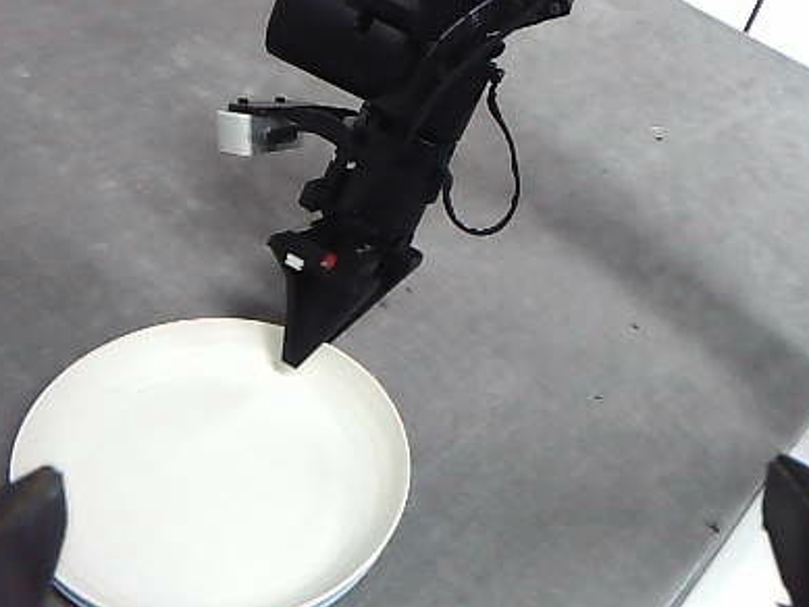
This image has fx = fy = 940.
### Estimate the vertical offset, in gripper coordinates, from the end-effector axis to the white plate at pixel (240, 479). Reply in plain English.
Go 8.8 in down.

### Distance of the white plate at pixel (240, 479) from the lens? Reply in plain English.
Depth: 20.4 in.

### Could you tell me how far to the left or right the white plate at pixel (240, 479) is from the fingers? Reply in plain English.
It comes to 3.9 in left.

